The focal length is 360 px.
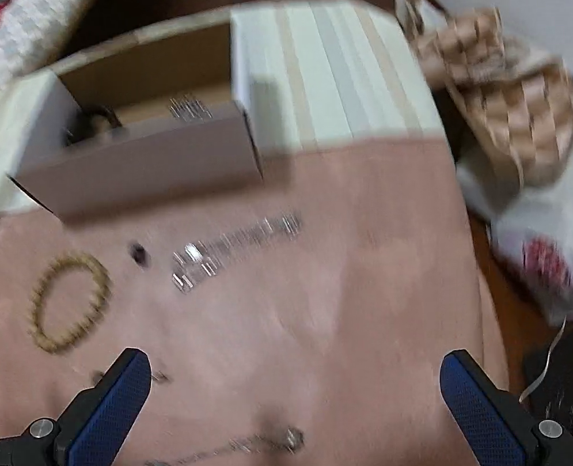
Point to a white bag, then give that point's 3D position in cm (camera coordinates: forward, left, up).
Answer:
(568, 229), at (46.1, -47.5, 1.3)

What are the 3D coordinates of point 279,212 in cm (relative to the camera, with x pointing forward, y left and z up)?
(23.9, 0.5, 1.4)

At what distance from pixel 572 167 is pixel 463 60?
29.9cm

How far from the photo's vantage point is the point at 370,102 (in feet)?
0.909

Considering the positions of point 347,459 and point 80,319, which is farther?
point 80,319

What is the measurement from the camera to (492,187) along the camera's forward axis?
602 millimetres

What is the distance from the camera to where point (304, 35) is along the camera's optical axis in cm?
32.6

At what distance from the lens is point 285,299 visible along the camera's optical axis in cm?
21.2

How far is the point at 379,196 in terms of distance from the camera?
0.780 feet

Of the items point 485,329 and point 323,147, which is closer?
point 485,329

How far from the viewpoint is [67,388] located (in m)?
0.196

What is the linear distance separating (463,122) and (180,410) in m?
0.661

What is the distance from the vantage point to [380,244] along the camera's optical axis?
222 mm

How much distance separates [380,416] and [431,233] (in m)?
0.121

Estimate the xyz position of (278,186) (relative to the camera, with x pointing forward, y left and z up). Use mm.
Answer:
(248, 6, 33)

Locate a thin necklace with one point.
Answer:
(223,454)

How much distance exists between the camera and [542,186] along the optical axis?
0.533 metres

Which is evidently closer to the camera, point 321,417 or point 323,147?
point 321,417

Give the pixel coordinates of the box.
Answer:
(142, 171)

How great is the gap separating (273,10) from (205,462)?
433mm
